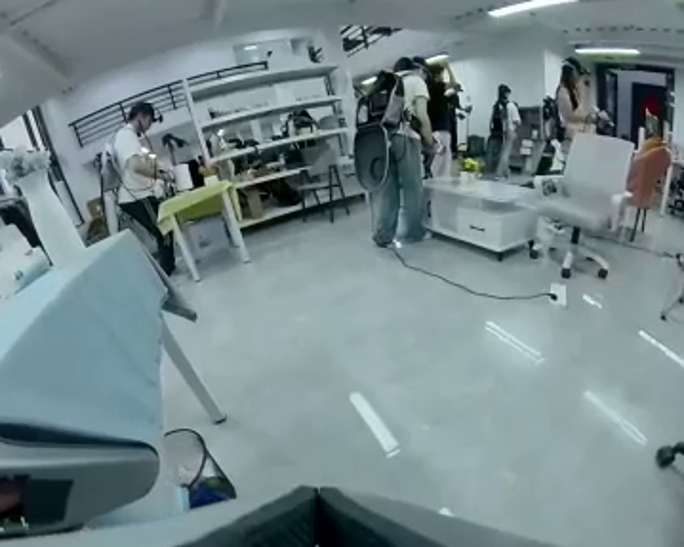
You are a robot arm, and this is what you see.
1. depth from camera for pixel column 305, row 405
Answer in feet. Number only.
3.4
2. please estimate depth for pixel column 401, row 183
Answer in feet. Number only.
7.7
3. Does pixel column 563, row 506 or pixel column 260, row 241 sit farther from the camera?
pixel column 260, row 241
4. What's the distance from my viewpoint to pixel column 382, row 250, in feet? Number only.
7.9
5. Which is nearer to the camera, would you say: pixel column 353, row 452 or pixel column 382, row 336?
pixel column 353, row 452
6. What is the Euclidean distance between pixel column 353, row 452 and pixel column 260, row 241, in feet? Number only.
9.4
